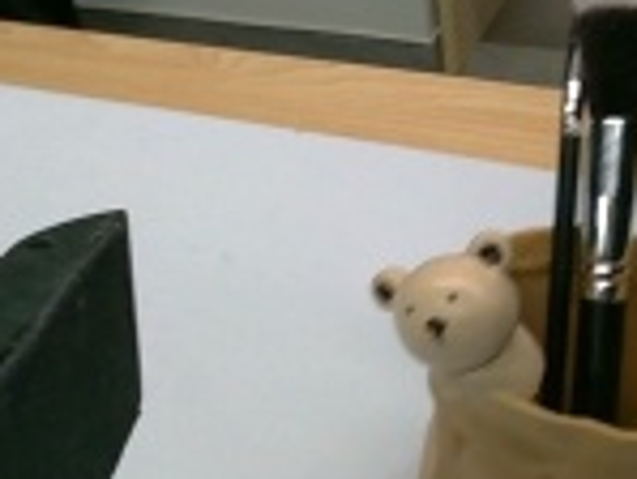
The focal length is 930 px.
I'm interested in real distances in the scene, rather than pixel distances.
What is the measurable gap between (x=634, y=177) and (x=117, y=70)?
39.9 centimetres

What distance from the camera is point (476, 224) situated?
36.9cm

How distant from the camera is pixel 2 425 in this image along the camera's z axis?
0.07 m

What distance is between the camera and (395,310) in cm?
20.5

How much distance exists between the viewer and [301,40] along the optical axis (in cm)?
171.0

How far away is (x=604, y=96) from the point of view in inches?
8.61

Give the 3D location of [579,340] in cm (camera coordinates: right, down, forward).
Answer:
(6.5, 2.5, 22.6)

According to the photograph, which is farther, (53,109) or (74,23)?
(74,23)

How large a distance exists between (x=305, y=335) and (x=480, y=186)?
106 millimetres

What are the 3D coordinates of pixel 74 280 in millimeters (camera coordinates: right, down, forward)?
(-21, 4, 84)

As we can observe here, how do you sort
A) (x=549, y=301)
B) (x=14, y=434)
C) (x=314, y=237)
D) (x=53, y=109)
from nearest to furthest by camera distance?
(x=14, y=434) → (x=549, y=301) → (x=314, y=237) → (x=53, y=109)

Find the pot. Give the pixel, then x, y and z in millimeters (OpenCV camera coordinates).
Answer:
[587, 434], at (57, 41, 194)

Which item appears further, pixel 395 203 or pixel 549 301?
pixel 395 203

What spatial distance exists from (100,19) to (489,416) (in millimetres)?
1784

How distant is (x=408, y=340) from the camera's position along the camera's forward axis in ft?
0.67

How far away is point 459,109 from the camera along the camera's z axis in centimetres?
47.1

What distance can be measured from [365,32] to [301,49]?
5.40 inches

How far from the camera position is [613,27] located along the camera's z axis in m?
0.21
